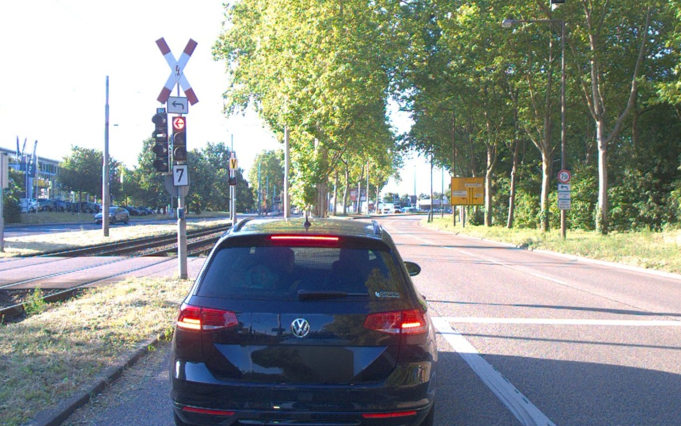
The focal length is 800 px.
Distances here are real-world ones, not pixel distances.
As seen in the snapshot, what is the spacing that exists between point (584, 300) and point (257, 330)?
11.3 metres

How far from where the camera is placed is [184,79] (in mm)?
15402

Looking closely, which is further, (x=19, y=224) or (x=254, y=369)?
(x=19, y=224)

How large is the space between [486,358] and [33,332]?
17.0 feet

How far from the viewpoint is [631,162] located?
168ft

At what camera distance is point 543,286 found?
693 inches

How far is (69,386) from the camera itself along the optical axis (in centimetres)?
653

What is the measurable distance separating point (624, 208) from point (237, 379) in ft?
168

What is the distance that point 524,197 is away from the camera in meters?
73.6

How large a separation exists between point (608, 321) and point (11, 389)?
844 cm

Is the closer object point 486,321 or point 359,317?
point 359,317

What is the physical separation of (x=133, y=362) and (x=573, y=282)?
1343 cm

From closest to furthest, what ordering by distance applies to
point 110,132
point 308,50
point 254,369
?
point 254,369 → point 308,50 → point 110,132

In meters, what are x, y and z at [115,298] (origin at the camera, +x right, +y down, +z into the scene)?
(-3.61, 1.30, 12.92)

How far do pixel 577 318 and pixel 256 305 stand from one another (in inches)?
333

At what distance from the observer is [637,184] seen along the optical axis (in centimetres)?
5030

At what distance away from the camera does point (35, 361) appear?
7.39m

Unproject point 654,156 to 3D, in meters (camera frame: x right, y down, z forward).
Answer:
(19.59, -3.35, 50.12)

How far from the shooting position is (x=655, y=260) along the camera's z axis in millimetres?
23652

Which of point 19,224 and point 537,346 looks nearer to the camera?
point 537,346

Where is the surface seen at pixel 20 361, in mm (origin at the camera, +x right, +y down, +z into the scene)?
(-2847, 1261, 7170)

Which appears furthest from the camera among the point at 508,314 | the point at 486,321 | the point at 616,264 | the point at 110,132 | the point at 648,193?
the point at 648,193

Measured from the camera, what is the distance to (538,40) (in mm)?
55011
